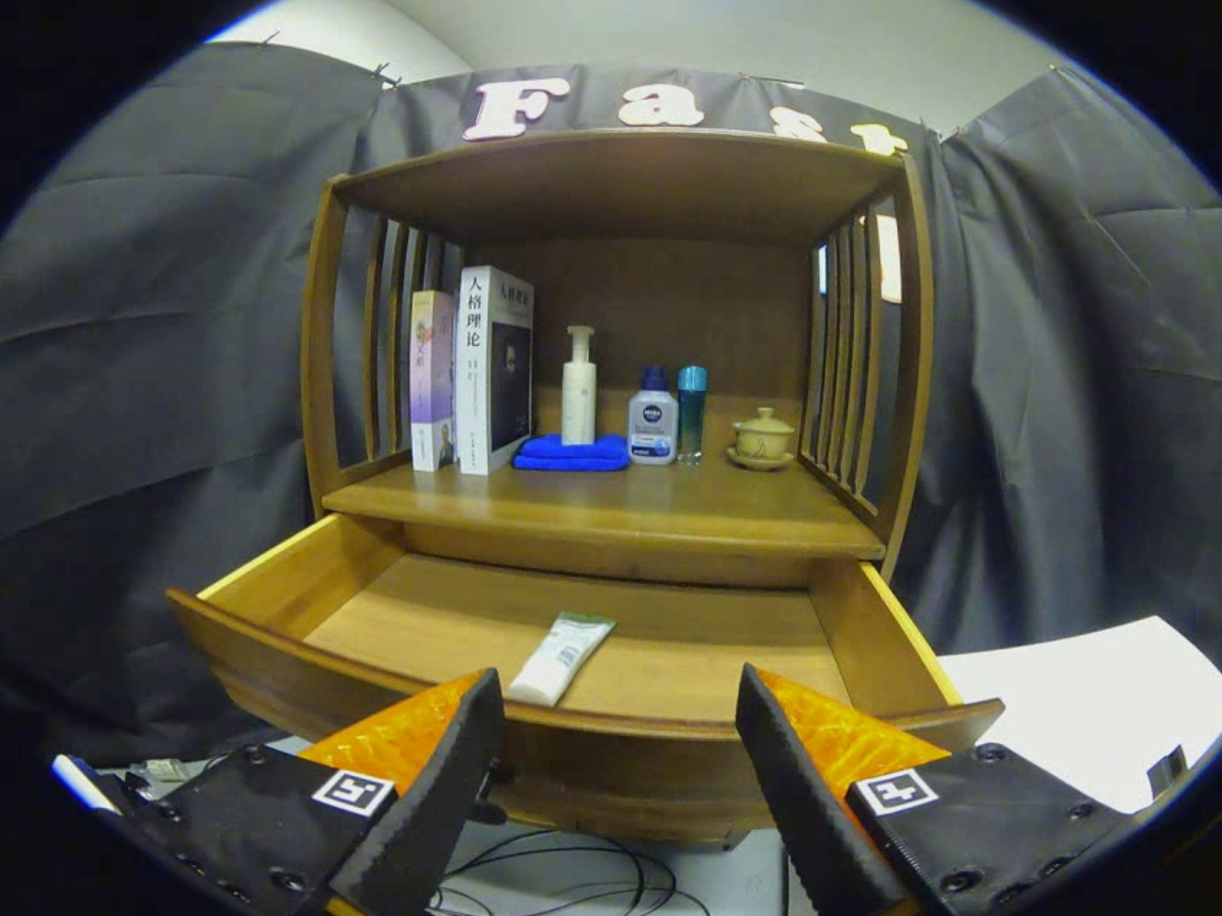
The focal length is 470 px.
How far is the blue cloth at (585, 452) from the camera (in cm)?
55.1
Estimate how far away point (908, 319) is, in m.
0.305
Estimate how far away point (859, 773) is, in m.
0.075
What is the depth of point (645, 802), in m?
0.200
